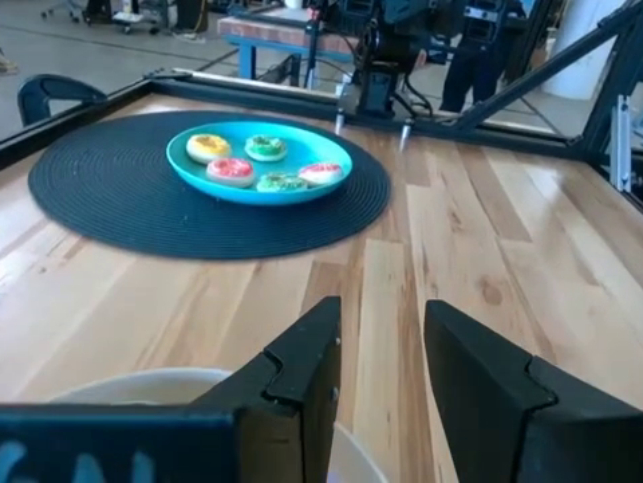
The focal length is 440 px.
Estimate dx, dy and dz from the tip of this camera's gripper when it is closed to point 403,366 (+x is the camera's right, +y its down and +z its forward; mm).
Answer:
(36, 63, 174)

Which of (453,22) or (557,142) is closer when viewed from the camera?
(453,22)

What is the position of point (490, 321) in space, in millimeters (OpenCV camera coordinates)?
(133, 63, 330)

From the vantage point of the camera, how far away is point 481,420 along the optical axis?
0.07 metres

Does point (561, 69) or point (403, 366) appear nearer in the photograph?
point (403, 366)

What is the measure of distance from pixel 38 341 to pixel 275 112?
0.56 meters

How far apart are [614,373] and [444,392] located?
0.920 feet

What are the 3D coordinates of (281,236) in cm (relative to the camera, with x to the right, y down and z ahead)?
(-3.5, -0.4, 40.0)

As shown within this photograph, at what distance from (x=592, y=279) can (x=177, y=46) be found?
5.08 m

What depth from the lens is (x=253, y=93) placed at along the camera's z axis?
29.80 inches

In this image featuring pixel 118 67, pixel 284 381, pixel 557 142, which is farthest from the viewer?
pixel 118 67

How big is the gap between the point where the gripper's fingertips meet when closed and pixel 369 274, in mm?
260

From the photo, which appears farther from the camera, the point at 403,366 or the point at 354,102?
the point at 354,102

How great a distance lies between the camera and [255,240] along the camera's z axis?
1.276 feet

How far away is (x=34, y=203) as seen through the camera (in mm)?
409

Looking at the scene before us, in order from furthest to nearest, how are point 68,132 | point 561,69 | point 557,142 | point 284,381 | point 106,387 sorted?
point 557,142 → point 561,69 → point 68,132 → point 106,387 → point 284,381

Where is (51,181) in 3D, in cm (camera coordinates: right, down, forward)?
(-26.3, -5.8, 44.1)

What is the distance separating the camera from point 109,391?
0.694 ft

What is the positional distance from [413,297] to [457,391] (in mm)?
269

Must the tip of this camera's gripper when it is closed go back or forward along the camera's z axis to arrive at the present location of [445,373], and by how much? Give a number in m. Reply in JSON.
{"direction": "back", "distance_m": 0.020}

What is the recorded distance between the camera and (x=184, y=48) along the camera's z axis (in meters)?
4.58

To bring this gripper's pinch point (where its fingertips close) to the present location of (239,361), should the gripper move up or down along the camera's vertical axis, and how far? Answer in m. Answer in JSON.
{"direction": "down", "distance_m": 0.055}

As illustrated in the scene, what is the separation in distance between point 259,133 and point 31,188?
0.26 meters

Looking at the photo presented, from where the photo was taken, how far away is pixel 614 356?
0.31 meters

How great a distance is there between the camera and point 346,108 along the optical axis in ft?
2.38

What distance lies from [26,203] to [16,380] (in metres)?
0.22

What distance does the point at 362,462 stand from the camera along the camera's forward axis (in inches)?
7.59
